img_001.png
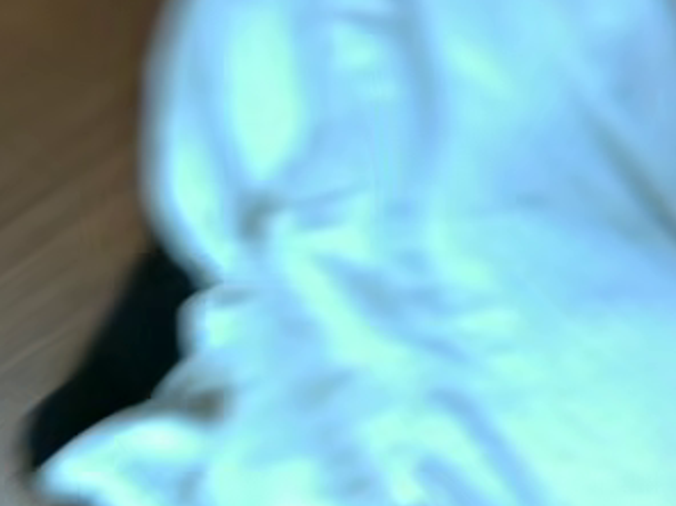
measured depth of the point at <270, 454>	225 mm
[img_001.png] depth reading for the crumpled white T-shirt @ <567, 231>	237 mm
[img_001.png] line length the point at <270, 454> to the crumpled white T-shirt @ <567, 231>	112 mm
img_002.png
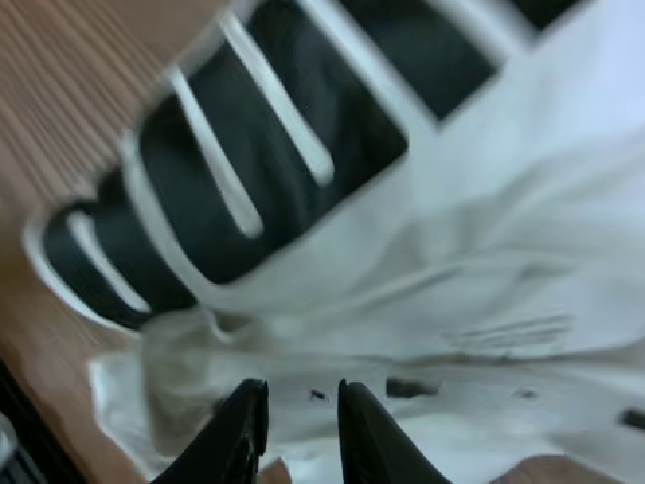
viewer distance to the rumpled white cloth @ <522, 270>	124 mm
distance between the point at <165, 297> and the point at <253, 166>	57 mm
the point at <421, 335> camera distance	136 mm
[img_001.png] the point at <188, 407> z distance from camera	227 mm
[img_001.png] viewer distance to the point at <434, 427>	234 mm
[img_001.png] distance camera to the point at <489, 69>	239 mm
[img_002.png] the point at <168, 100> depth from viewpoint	159 mm
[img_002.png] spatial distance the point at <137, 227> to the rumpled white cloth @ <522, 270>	123 mm
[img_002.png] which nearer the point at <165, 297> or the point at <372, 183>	the point at <372, 183>
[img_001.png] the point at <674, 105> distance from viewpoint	238 mm
